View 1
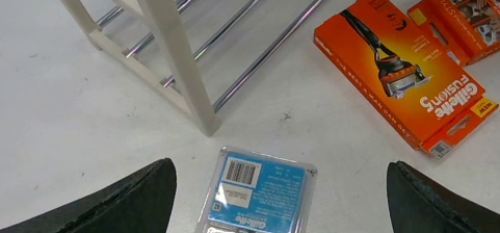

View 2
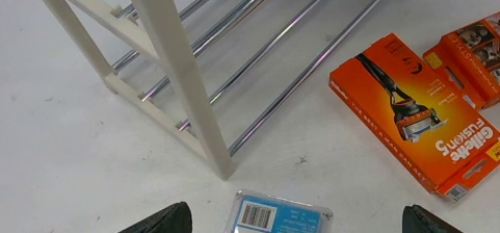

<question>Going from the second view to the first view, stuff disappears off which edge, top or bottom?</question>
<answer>top</answer>
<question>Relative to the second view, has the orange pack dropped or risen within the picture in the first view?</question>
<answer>risen</answer>
